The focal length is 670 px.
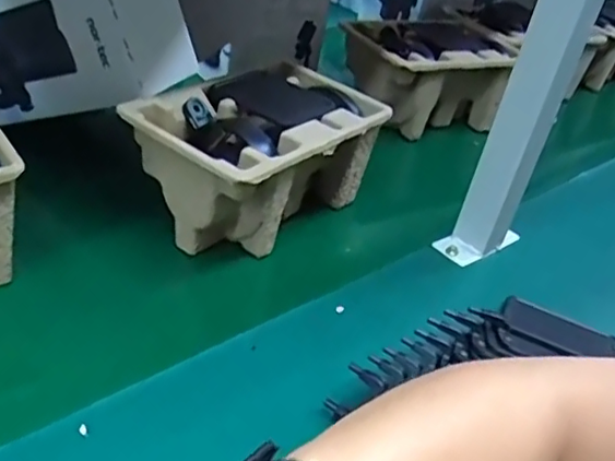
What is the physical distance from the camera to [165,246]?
58.4 centimetres

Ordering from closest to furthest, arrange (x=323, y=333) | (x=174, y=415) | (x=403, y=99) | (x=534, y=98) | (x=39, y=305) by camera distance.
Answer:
(x=174, y=415)
(x=323, y=333)
(x=39, y=305)
(x=534, y=98)
(x=403, y=99)

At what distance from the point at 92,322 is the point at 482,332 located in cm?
32.1

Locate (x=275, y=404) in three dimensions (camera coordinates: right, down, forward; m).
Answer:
(-0.021, 0.117, 0.448)

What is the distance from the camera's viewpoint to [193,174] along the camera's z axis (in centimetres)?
53.0

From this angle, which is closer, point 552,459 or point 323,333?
point 552,459

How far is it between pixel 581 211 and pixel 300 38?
462 mm

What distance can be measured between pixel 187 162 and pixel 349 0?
2.747ft

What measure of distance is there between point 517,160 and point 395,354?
0.957 ft

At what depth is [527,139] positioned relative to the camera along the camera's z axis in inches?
25.36

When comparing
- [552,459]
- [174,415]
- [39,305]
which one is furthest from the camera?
[39,305]

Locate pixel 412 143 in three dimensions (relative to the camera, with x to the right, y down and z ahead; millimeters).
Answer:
(135, -112, 866)

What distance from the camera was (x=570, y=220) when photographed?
3.162 ft

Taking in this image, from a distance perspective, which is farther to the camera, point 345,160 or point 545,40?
point 345,160

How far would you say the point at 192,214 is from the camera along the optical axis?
55.3 cm

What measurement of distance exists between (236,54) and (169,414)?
1.747 ft

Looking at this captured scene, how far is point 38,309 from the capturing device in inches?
21.88

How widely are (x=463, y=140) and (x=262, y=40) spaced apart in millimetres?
308

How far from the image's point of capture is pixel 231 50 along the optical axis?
33.13 inches

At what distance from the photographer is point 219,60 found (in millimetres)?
854

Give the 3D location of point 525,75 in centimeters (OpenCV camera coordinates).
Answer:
(20.3, -14.4, 62.6)

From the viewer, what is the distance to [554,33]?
557 millimetres

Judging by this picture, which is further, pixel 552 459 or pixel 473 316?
pixel 473 316
